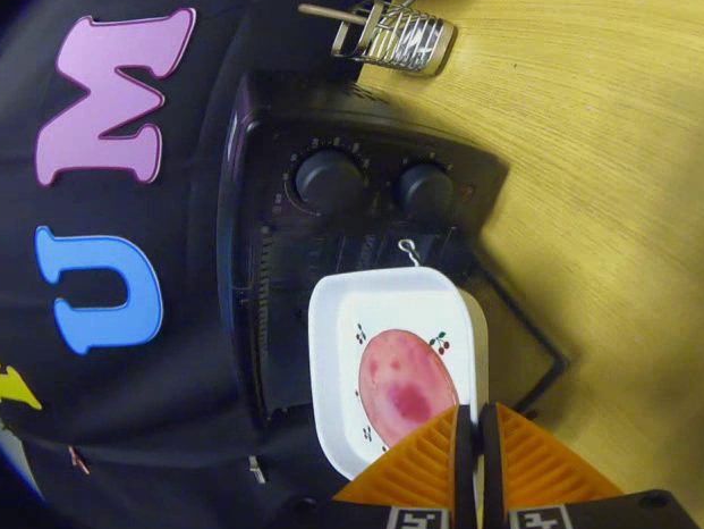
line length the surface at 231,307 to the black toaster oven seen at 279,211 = 0.090 metres.
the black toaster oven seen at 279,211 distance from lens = 0.210 metres.
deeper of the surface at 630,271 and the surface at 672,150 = The surface at 630,271.
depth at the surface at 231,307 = 0.252 metres.
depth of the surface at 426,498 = 0.079 metres.
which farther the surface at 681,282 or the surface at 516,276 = The surface at 516,276.
